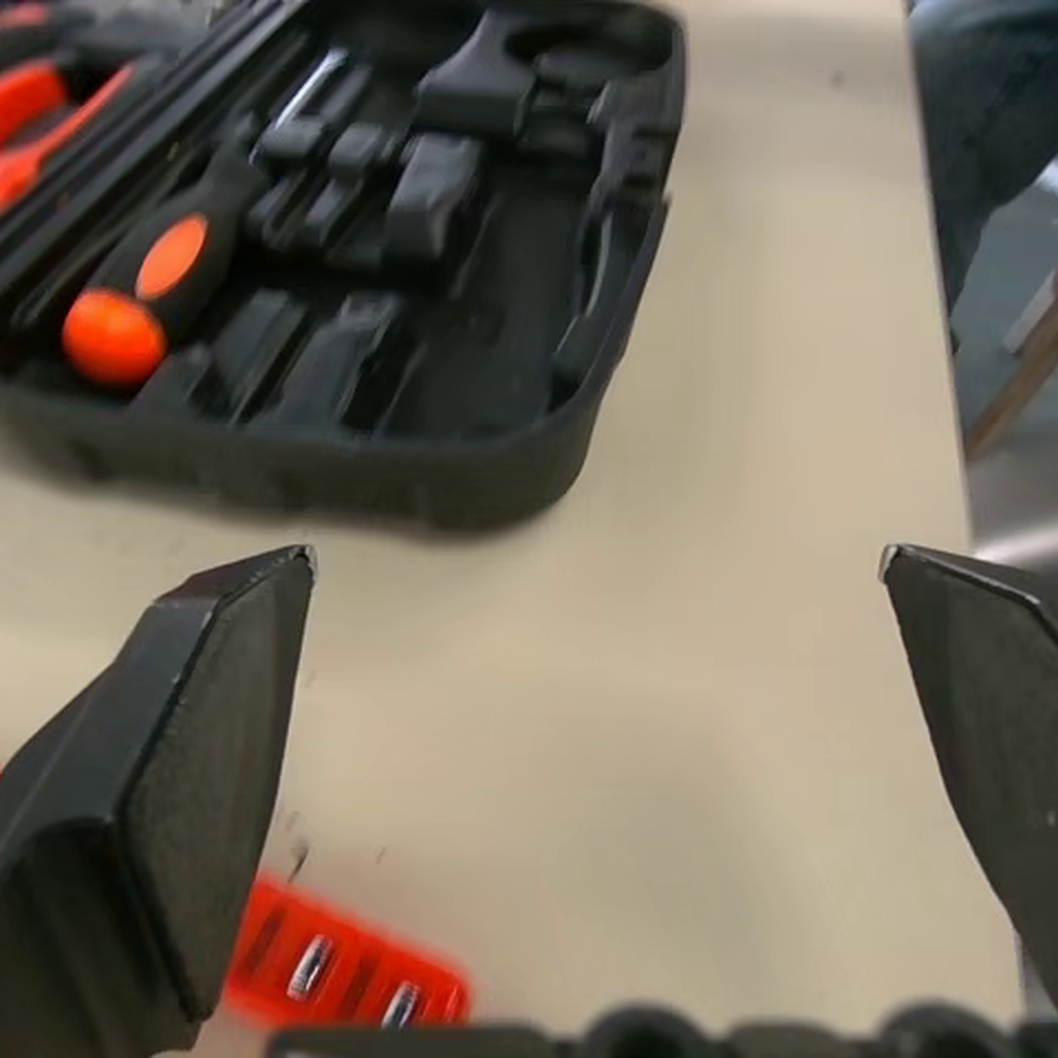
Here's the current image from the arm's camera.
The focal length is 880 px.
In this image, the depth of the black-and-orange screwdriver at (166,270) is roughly 20 cm.
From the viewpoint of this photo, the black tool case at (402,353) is 20 cm away.
